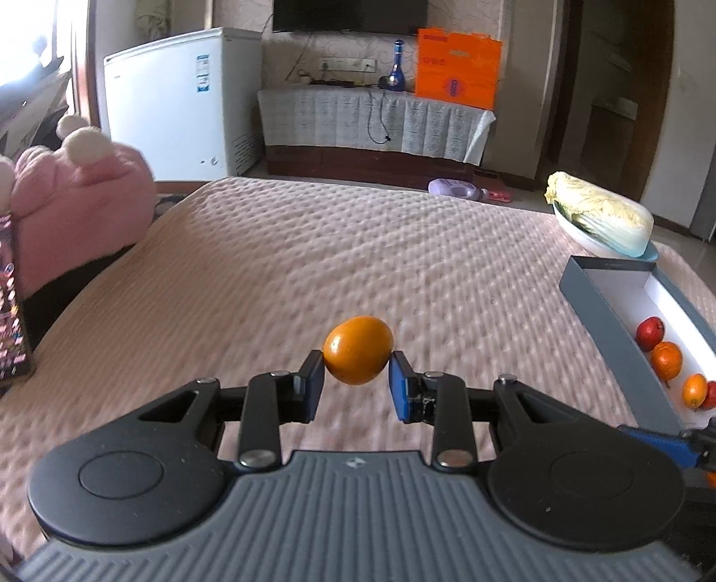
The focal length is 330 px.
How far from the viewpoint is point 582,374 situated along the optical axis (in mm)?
231

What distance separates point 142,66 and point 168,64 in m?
0.179

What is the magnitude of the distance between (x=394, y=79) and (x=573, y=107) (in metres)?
2.224

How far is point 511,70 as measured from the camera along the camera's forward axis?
1.565 m

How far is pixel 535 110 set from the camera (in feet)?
5.514

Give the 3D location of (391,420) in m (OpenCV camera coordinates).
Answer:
(0.022, 0.090, 0.202)

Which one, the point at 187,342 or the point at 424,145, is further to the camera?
the point at 424,145

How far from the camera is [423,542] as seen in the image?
0.130 feet

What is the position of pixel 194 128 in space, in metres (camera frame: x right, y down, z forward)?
(-0.835, -0.781, 1.441)

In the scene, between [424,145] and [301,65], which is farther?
[301,65]

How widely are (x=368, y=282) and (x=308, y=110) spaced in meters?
1.553

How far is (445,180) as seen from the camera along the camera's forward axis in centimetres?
163.1

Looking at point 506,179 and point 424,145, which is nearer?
point 424,145

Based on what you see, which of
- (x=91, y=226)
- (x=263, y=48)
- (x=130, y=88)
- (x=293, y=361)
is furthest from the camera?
(x=263, y=48)

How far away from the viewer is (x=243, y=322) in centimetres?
26.3

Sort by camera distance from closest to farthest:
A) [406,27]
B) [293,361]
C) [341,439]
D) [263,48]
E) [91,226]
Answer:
[341,439], [293,361], [91,226], [406,27], [263,48]

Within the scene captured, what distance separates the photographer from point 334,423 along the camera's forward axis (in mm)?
198

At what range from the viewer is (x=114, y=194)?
0.279 meters

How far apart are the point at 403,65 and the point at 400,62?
0.084 feet

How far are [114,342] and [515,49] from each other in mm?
2236

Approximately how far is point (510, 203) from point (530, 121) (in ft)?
1.964

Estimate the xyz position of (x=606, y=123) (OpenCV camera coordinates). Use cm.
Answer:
(235.9, -149.2, 225.1)

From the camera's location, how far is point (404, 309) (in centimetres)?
28.9
